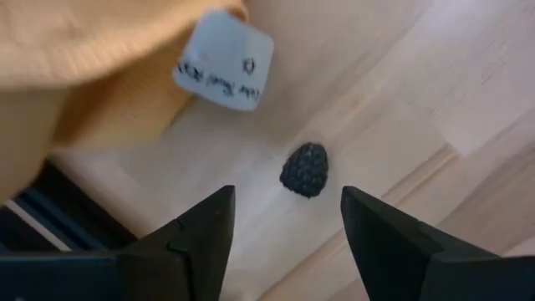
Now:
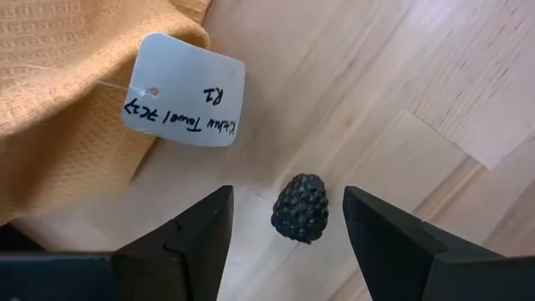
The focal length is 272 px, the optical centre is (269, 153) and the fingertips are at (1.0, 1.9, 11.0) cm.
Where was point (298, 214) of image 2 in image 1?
[303, 173]
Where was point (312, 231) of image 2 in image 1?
[313, 187]
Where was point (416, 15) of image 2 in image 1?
[427, 16]
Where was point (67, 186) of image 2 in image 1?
[107, 131]
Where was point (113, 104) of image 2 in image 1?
[164, 63]
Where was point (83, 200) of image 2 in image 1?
[121, 143]
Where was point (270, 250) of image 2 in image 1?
[276, 200]
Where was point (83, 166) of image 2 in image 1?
[126, 113]
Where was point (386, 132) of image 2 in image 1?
[384, 116]
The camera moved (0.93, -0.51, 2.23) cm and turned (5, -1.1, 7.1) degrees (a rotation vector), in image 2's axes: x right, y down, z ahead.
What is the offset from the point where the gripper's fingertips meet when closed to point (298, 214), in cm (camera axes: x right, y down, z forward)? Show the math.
Same point in image 1: (303, 173)
Lens distortion: small
Without the rotation = (303, 173) rotated by (-5, 1.1, -7.1) degrees = (312, 192)
Disparity in y = 192 - 214 = -22 px
Pixels from centre = 192 - 153 = 39 px
Depth = (focal length * move down - pixels from centre * move ahead) / disparity = (272 * (-0.51) - 39 * 2.23) / (-22) = (-138.72 - 86.97) / (-22) = -225.69 / (-22) = 10.3 cm
Right of the camera = (x - centre x) * depth / focal length = (298 - 269) * 10.3 / 272 = 1.1 cm
Down from the camera = (y - centre y) * depth / focal length = (214 - 153) * 10.3 / 272 = 2.3 cm
Offset = (right, down, depth) - fingertips = (1.1, 2.3, 10.3) - (1.0, 1.9, 11.0) = (0.1, 0.4, -0.7) cm
Between the fingers? yes
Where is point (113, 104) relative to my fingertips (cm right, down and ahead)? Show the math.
Same point in image 1: (164, 63)
Lens distortion: small
Without the rotation = (164, 63) rotated by (-5, 1.1, -7.1) degrees = (164, 102)
Disparity in x = 164 - 113 = 51 px
Pixels from centre = 164 - 269 = -105 px
Depth = (focal length * move right - pixels from centre * move ahead) / disparity = (272 * 0.93 - (-105) * 2.23) / 51 = (252.96 - (-234.15)) / 51 = 487.11 / 51 = 9.6 cm
Right of the camera = (x - centre x) * depth / focal length = (113 - 269) * 9.6 / 272 = -5.5 cm
Down from the camera = (y - centre y) * depth / focal length = (104 - 153) * 9.6 / 272 = -1.7 cm
Offset = (right, down, depth) - fingertips = (-5.5, -1.7, 9.6) - (1.0, 1.9, 11.0) = (-6.5, -3.6, -1.4) cm
Between the fingers? no
